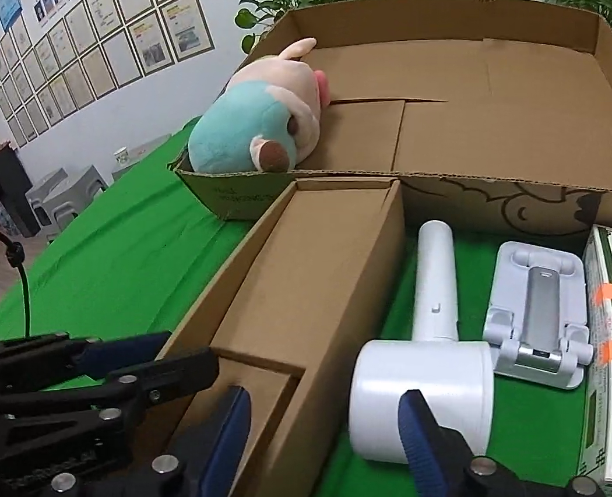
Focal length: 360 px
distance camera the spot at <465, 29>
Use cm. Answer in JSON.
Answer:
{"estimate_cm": 39.4}
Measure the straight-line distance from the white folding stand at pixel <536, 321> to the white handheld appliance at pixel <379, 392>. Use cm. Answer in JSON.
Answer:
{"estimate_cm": 10.5}
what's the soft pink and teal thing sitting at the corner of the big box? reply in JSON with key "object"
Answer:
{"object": "plush toy"}
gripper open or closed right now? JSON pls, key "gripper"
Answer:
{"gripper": "open"}
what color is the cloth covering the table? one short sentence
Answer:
The tablecloth is green.
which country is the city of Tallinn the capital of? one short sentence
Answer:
Tallinn is the capital of Estonia.
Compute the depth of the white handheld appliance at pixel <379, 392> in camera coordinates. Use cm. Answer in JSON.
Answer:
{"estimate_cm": 12.4}
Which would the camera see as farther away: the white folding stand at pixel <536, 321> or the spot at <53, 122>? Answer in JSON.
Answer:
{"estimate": "spot at <53, 122>"}
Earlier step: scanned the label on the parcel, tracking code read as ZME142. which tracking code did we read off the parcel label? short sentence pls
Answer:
The tracking code was ZME142.
